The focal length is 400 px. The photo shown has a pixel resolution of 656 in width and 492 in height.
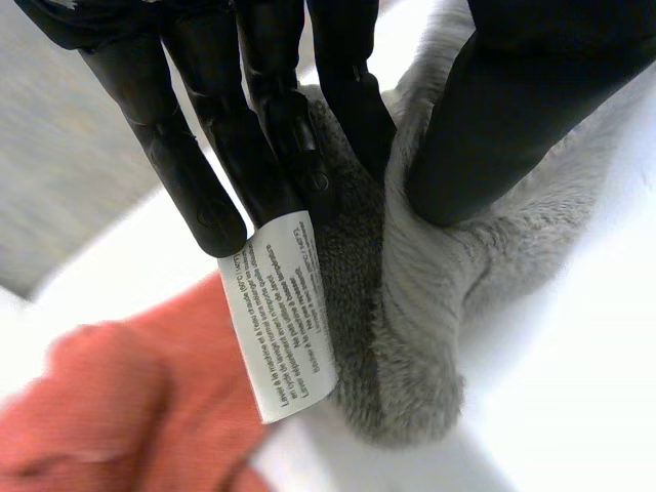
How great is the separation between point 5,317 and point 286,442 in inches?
21.62

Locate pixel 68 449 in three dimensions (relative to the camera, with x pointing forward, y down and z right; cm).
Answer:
(21.4, 10.8, -14.0)

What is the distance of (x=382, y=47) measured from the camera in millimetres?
615

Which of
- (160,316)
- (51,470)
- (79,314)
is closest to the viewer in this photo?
(51,470)

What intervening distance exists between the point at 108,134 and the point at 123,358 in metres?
0.461

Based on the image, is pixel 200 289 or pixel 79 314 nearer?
pixel 200 289

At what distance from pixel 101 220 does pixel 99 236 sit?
0.084 ft

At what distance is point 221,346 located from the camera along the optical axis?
12.25 inches

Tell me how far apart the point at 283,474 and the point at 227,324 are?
126mm

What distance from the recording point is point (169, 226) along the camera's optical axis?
22.23 inches

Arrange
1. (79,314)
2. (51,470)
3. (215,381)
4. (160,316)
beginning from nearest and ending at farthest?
(51,470), (215,381), (160,316), (79,314)

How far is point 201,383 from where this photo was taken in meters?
0.289

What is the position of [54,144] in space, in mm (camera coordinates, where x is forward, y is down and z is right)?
(567, -150, -390)

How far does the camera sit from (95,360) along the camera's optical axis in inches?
9.44

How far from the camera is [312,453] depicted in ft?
0.834

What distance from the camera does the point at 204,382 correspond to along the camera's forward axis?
289 millimetres

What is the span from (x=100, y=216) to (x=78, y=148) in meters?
0.115

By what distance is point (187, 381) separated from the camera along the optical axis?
11.66 inches

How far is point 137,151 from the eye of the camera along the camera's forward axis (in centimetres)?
62.6

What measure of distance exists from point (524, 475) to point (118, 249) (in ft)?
1.892

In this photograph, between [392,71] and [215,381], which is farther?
[392,71]

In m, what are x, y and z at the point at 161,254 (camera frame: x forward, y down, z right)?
(0.530, 0.007, -0.221)
